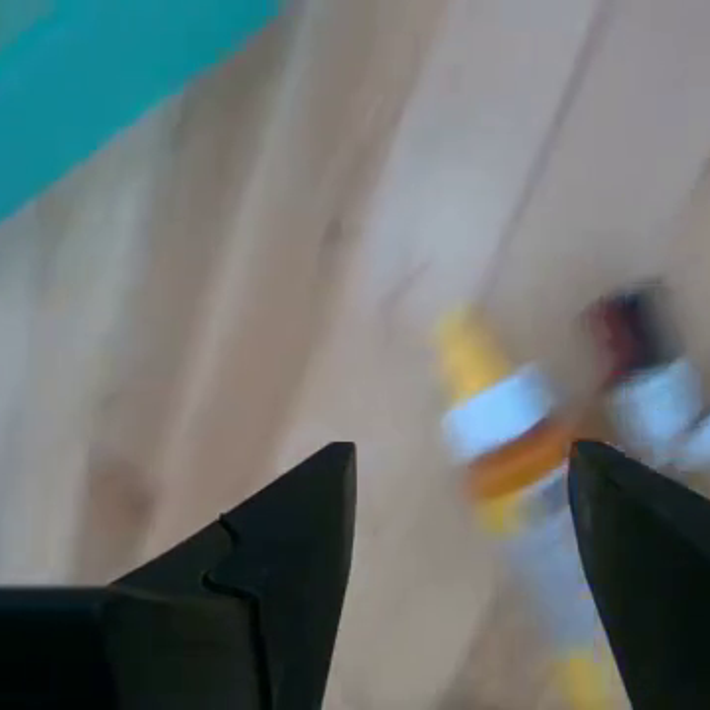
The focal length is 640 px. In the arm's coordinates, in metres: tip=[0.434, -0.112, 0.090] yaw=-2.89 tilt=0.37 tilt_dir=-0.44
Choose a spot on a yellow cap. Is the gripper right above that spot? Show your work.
Yellow cap: at (476, 365)
Where the gripper would land: (517, 405)
Gap right in the image ≈ -0.012 m
Gap up in the image ≈ 0.009 m
Image right, in the arm's axes = (cos(yaw), sin(yaw)) = (cos(-2.89), sin(-2.89)) = (-0.969, -0.249)
Image up, in the arm's axes = (-sin(yaw), cos(yaw)) = (0.249, -0.969)
Move = gap right × image right + gap up × image up = -0.012 × (-0.969, -0.249) + 0.009 × (0.249, -0.969) = (0.014, -0.006) m
New position = tip + move = (0.434, -0.112) + (0.014, -0.006) = (0.448, -0.118) m
Length of the move = √(0.014² + (-0.006)²) = 0.015 m
Lined up (within 0.02 m)? 0.015 < 0.02, so yes
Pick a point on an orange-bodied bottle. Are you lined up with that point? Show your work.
Orange-bodied bottle: at (507, 434)
Where the gripper would land: (517, 405)
Gap right in the image ≈ -0.002 m
Gap up in the image ≈ -0.008 m
Image right, in the arm's axes = (cos(yaw), sin(yaw)) = (cos(-2.89), sin(-2.89)) = (-0.969, -0.249)
Image up, in the arm's axes = (-sin(yaw), cos(yaw)) = (0.249, -0.969)
Move = gap right × image right + gap up × image up = -0.002 × (-0.969, -0.249) + (-0.008) × (0.249, -0.969) = (0.000, 0.008) m
New position = tip + move = (0.434, -0.112) + (0.000, 0.008) = (0.434, -0.104) m
Length of the move = √(0.000² + 0.008²) = 0.008 m
Lined up (within 0.02 m)? 0.008 < 0.02, so yes
